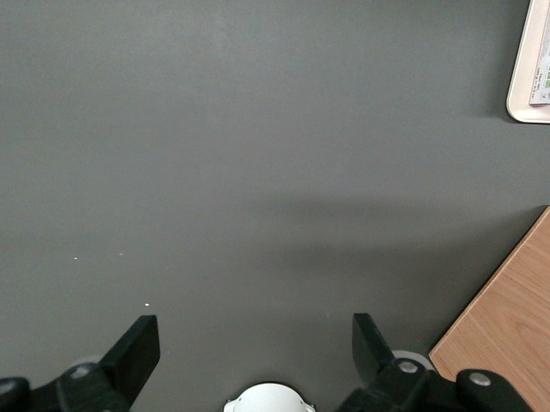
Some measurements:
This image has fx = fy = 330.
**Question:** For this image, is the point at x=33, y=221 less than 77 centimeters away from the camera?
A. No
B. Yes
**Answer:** B

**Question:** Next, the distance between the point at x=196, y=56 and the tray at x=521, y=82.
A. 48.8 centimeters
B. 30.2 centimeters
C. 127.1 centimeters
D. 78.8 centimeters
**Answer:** A

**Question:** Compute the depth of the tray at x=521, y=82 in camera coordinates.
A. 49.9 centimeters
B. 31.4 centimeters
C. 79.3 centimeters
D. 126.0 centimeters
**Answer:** A

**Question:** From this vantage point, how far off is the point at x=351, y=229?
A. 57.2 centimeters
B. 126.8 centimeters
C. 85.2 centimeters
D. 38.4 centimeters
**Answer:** A

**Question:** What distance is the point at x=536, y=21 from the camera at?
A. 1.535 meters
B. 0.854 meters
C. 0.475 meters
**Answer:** C

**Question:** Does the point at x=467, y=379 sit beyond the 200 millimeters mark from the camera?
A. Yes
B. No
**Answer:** B

